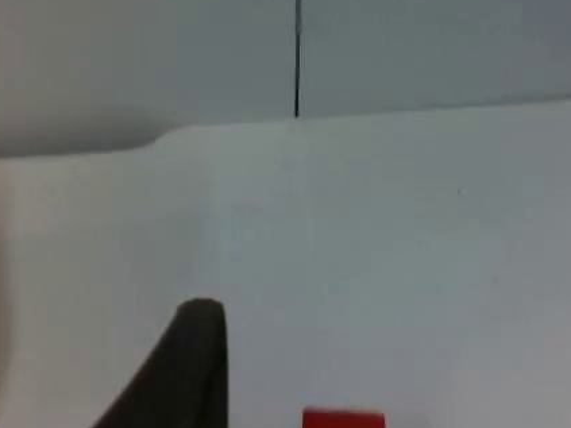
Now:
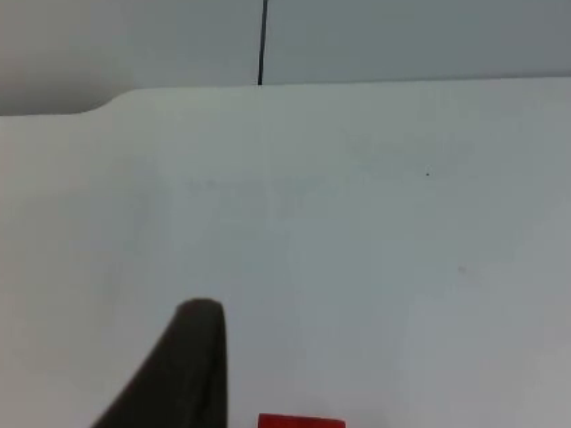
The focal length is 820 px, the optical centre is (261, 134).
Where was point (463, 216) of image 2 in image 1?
[495, 229]
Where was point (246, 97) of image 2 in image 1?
[284, 129]
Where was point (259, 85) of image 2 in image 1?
[296, 117]
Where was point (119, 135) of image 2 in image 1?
[168, 168]
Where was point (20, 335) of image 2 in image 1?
[83, 348]
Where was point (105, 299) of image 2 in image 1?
[159, 314]
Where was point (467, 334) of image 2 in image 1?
[503, 336]
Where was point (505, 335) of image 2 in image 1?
[540, 336]
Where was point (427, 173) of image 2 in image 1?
[459, 191]
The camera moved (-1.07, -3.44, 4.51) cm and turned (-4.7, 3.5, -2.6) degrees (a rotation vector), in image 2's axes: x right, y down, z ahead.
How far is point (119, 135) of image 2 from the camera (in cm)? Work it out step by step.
Same point in image 1: (168, 168)
Lens distortion: small
Without the rotation = (168, 168) rotated by (4.7, -3.5, 2.6) degrees = (117, 95)
Disparity in y = 95 - 135 = -40 px
Pixels from centre = 95 - 134 = -39 px
Depth = (focal length * move down - pixels from centre * move ahead) / disparity = (820 * (-3.44) - (-39) * 4.51) / (-40) = (-2820.8 - (-175.89)) / (-40) = -2644.91 / (-40) = 66.1 cm
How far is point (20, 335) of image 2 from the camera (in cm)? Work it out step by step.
Same point in image 1: (83, 348)
Lens distortion: small
Without the rotation = (83, 348) rotated by (4.7, -3.5, 2.6) degrees = (25, 271)
Disparity in y = 271 - 335 = -64 px
Pixels from centre = 271 - 134 = 137 px
Depth = (focal length * move down - pixels from centre * move ahead) / disparity = (820 * (-3.44) - 137 * 4.51) / (-64) = (-2820.8 - 617.87) / (-64) = -3438.67 / (-64) = 53.7 cm
